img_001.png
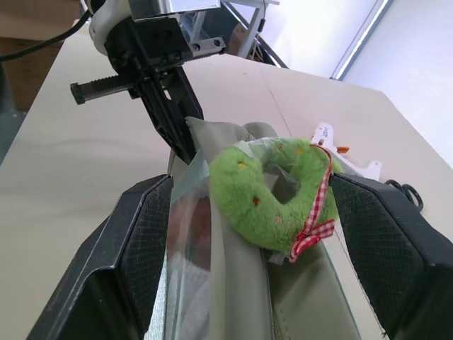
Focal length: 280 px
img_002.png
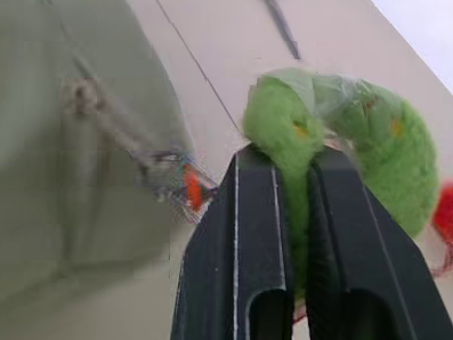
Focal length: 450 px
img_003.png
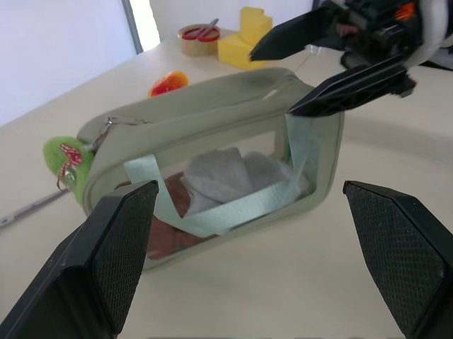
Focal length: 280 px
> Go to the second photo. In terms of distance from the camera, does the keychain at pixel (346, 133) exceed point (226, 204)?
Yes.
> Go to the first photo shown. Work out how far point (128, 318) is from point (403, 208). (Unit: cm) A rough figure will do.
7
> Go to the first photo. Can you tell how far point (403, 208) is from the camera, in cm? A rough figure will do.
7
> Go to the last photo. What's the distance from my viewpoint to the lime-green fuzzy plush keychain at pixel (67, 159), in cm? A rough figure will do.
24
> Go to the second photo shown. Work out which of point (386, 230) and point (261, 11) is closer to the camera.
point (386, 230)
